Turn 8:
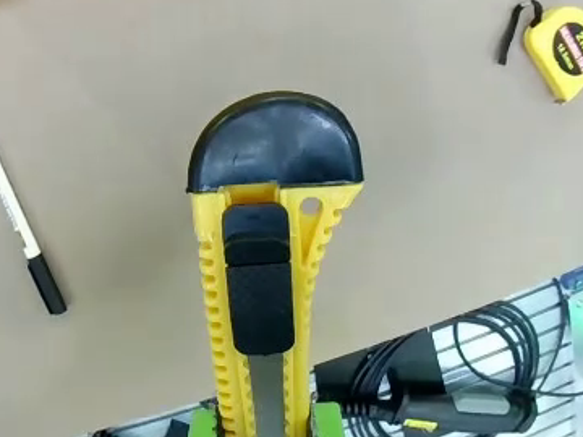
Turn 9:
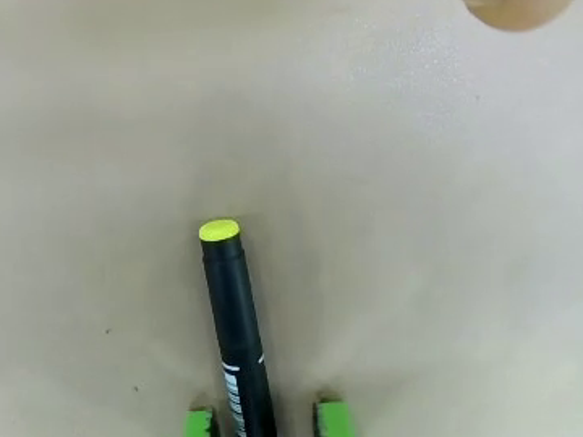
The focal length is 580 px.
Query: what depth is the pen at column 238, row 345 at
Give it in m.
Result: 0.136 m.
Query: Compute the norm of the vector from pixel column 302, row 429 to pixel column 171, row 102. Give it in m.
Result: 0.095 m.
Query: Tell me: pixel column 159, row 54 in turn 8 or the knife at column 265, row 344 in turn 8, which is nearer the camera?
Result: The knife at column 265, row 344 in turn 8.
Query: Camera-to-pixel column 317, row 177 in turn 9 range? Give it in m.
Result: 0.135 m.
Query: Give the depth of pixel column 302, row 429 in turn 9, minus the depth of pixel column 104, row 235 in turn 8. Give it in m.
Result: -0.264 m.
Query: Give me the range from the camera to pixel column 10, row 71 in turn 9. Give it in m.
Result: 0.122 m.
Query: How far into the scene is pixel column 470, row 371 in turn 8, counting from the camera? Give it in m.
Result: 0.651 m.
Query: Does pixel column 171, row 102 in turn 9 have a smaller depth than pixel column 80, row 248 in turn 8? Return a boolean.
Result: True
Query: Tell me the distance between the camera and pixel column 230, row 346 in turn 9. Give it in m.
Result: 0.136 m.
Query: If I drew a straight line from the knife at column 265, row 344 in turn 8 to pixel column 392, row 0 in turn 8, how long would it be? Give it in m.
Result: 0.328 m.
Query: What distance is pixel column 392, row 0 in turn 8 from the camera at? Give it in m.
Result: 0.391 m.
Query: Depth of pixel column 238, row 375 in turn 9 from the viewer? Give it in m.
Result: 0.139 m.
